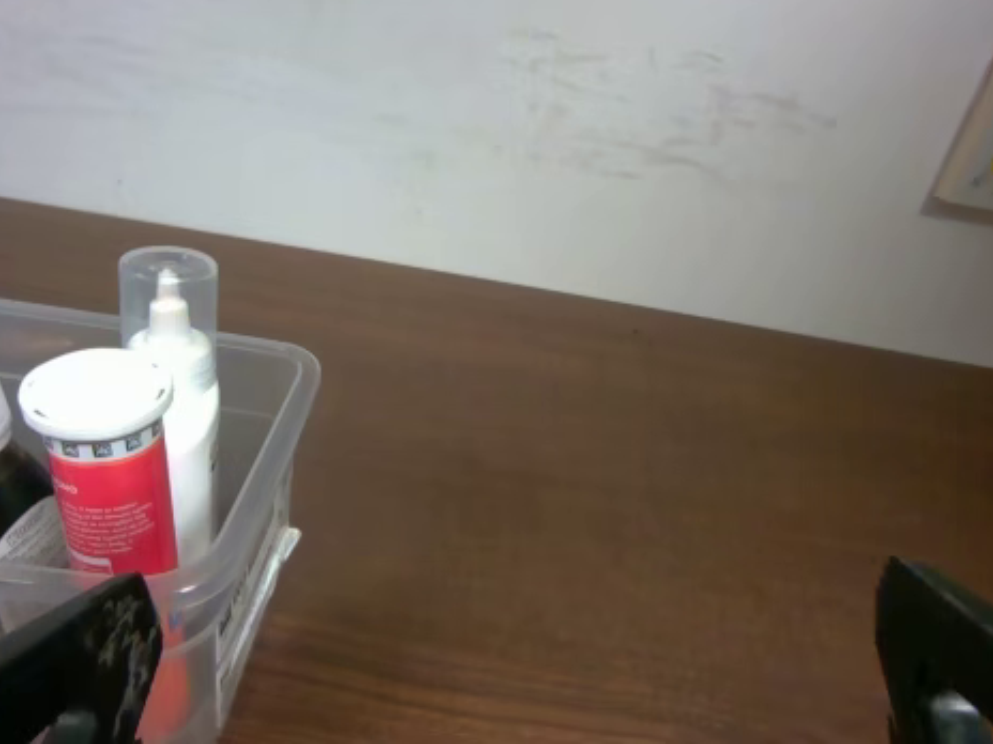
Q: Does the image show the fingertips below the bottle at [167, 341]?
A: Yes.
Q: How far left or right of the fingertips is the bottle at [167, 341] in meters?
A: Looks like 0.105 m to the left.
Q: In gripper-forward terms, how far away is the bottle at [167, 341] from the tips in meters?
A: 0.134 m ahead.
